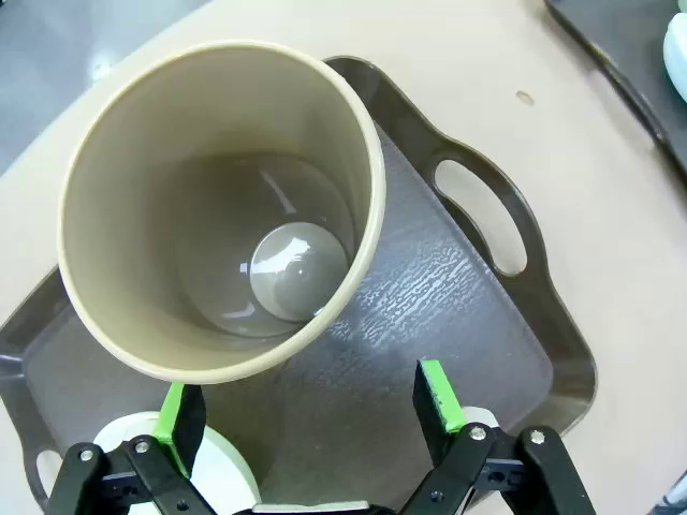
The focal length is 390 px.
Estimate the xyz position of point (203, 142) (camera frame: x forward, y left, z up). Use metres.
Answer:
(0.131, 0.048, 0.045)

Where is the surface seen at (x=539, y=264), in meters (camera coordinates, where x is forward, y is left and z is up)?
(0.215, -0.124, 0.001)

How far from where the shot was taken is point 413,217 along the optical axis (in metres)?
0.248

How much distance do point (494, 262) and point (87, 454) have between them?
0.783ft

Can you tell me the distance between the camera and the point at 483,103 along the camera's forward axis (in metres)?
0.258

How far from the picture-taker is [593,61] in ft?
0.847

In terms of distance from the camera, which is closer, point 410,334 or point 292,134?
point 292,134

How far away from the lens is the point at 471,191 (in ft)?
0.822

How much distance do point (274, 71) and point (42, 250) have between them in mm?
292

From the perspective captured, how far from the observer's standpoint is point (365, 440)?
0.759 ft

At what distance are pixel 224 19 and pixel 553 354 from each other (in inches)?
14.62

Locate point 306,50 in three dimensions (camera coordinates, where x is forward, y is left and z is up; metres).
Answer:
(0.274, 0.023, 0.168)

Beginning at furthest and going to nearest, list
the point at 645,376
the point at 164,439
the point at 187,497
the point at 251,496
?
the point at 645,376, the point at 251,496, the point at 164,439, the point at 187,497

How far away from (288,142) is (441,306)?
149 millimetres

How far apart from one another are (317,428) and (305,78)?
0.206 meters

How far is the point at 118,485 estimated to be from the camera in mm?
80

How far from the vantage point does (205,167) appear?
14.0cm

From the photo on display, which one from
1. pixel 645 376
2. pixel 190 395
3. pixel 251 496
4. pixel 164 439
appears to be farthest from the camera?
pixel 645 376

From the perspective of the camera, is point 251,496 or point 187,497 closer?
point 187,497

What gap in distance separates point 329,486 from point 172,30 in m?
0.393

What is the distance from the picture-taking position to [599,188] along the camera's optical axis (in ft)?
0.804

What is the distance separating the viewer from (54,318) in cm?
25.6

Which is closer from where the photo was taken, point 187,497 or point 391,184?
point 187,497
